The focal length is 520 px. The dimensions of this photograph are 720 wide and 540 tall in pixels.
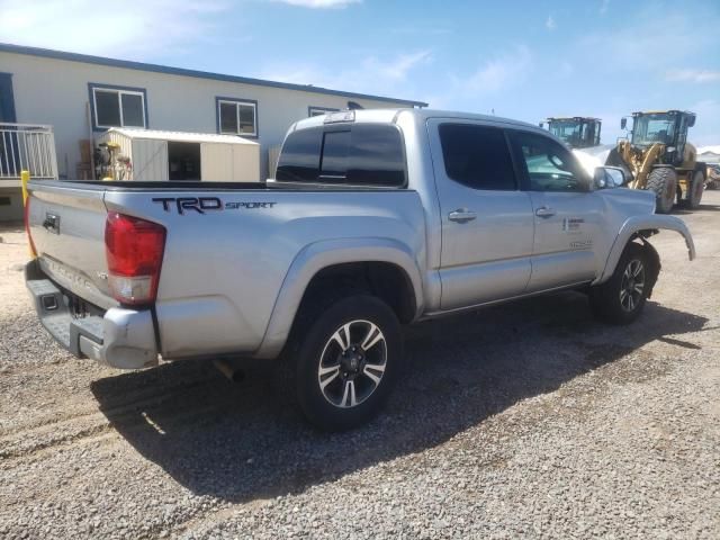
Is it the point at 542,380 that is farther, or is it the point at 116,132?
the point at 116,132

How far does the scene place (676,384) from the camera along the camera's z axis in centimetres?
391

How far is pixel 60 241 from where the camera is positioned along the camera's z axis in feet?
9.88

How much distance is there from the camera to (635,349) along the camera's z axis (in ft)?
15.3

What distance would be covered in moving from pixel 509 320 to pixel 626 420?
7.34 feet

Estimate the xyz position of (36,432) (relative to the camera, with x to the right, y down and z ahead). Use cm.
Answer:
(-190, 95, 303)

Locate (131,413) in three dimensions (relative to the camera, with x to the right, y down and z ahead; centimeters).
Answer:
(-147, 92, 330)

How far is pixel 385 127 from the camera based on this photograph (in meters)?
3.67

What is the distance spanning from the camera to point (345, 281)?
328 centimetres

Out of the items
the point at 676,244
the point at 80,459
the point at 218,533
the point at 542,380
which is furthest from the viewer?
the point at 676,244

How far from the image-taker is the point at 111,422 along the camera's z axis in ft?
10.5

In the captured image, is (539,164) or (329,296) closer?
(329,296)

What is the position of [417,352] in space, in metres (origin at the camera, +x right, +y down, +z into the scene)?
(0.51, 0.73, 4.57)

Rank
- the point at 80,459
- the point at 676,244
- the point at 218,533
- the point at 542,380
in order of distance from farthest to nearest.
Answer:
the point at 676,244
the point at 542,380
the point at 80,459
the point at 218,533

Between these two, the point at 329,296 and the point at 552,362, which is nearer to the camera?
the point at 329,296

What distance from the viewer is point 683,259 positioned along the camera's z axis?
29.9 feet

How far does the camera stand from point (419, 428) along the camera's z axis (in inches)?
128

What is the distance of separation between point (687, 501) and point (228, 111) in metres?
15.6

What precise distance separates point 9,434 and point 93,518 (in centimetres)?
106

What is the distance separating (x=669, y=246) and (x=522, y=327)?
23.1ft

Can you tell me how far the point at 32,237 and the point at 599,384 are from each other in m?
4.25

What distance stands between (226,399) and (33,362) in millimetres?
1680

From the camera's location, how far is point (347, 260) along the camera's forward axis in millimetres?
2998
